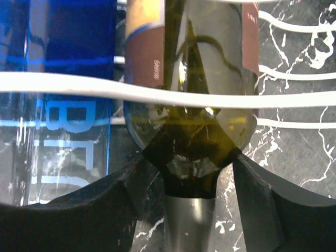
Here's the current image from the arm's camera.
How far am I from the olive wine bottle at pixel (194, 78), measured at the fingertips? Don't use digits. Seven centimetres
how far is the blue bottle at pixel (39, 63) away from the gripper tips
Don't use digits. Eleven centimetres
